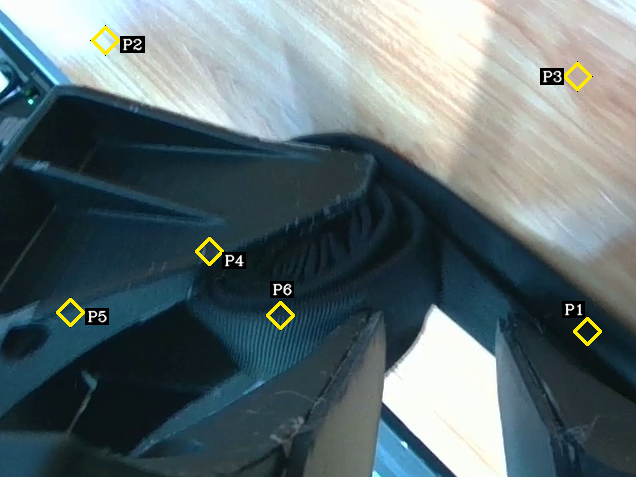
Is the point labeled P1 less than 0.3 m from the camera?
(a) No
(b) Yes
(b)
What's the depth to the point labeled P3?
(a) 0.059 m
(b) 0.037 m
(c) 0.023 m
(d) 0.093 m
(d)
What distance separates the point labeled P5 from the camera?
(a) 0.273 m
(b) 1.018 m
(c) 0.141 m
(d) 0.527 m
(c)
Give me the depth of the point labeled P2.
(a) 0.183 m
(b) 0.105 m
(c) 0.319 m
(c)
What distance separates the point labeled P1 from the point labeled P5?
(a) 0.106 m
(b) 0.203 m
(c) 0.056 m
(a)
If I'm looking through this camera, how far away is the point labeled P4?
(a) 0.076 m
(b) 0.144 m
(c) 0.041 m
(b)
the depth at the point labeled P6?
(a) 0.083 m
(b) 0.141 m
(b)
